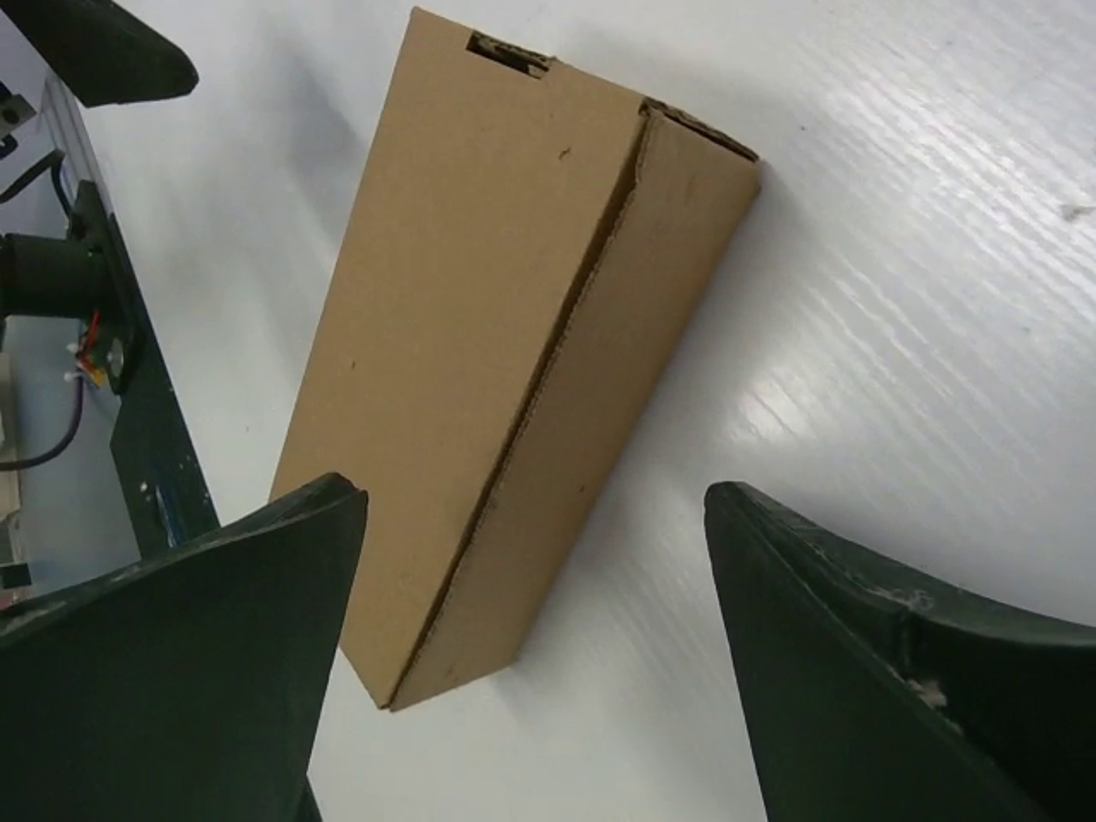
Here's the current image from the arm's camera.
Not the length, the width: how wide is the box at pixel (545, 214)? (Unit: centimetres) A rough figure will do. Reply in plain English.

The estimated width of the box at pixel (545, 214) is 11 centimetres.

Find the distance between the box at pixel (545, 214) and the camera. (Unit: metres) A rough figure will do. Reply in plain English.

The camera is separated from the box at pixel (545, 214) by 0.15 metres.

